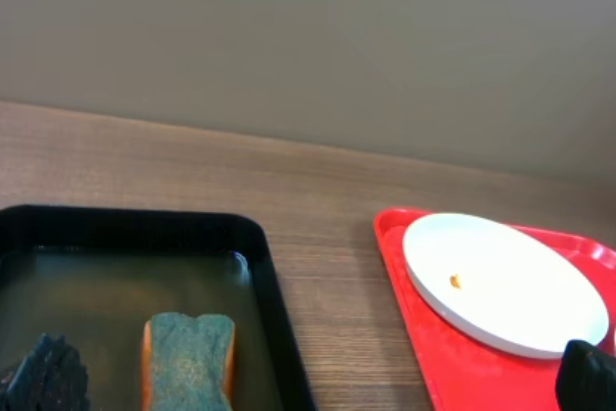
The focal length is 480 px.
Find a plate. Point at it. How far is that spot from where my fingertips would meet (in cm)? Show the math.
Where the fingertips would meet: at (319, 367), depth ≈ 9.5 cm
Plate: at (494, 280), depth ≈ 44.4 cm
Forward = object depth - fingertip depth = 44.4 - 9.5 = 34.9 cm
Right of the fingertips ≈ 15.9 cm
Down from the fingertips ≈ 4.3 cm
Straight-line distance = √(forward² + right² + down²) = √(34.9² + 15.9² + 4.3²) = 38.6 cm
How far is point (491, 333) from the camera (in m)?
0.361
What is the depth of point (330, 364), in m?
0.309
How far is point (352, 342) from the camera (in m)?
0.331
